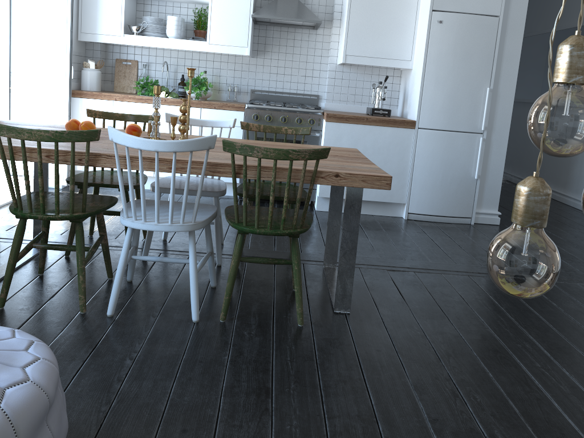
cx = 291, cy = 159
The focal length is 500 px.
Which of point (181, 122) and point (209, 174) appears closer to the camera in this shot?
point (209, 174)

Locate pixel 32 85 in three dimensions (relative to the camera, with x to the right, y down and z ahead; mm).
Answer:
(-6669, -1901, 12921)

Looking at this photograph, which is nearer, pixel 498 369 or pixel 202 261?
pixel 498 369

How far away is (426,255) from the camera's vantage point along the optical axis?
3.49 metres

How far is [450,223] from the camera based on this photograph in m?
4.44

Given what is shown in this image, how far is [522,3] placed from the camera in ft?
14.1

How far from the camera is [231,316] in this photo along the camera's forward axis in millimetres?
2318

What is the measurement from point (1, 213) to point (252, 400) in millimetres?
2758

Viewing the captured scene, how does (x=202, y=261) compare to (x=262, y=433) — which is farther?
(x=202, y=261)

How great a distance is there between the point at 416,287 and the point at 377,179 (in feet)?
3.21

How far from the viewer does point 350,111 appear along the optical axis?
500 centimetres

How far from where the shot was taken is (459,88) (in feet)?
14.0

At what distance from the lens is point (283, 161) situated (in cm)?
242

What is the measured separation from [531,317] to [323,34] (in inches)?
131

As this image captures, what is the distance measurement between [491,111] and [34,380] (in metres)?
4.12

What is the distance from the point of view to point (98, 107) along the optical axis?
15.0ft

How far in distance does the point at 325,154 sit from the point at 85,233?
6.46 feet

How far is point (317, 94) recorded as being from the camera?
16.7 ft

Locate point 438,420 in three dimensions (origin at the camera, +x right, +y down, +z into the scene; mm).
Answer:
(493, 880, 1693)

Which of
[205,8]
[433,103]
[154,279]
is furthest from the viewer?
[205,8]

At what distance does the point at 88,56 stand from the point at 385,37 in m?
2.84

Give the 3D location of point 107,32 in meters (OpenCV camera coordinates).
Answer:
(-1.69, -1.16, 4.61)

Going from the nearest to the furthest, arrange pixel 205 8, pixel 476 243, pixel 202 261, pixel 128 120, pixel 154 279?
pixel 202 261, pixel 154 279, pixel 128 120, pixel 476 243, pixel 205 8
